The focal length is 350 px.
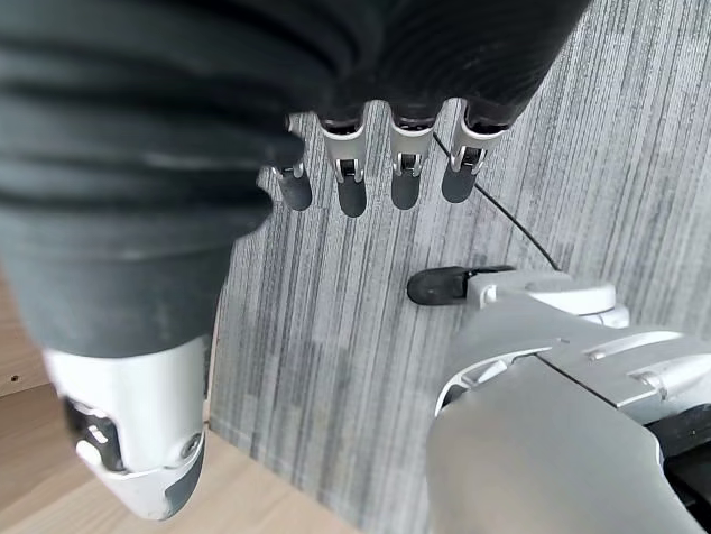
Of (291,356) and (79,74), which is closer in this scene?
(79,74)

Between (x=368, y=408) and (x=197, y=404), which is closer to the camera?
(x=197, y=404)

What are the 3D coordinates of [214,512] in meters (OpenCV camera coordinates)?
(-0.217, 0.378, 0.523)

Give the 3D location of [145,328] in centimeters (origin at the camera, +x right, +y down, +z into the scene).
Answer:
(-4.2, 1.2, 6.9)

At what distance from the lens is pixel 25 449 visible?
1.598 feet

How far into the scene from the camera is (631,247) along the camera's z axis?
1.833 feet

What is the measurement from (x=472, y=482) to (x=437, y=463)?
0.086 ft

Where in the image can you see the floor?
(601, 132)

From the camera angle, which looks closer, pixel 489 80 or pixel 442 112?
pixel 489 80

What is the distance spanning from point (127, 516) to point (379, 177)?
0.629 metres

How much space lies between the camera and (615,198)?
560 mm

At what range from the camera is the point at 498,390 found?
0.173 meters

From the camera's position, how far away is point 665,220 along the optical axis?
1.798 ft

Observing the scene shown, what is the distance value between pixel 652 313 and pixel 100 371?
0.699 m

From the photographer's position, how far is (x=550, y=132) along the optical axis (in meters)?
0.571

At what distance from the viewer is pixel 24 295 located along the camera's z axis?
6.0 centimetres

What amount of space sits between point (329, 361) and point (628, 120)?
608 millimetres

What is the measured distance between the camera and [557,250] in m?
0.580
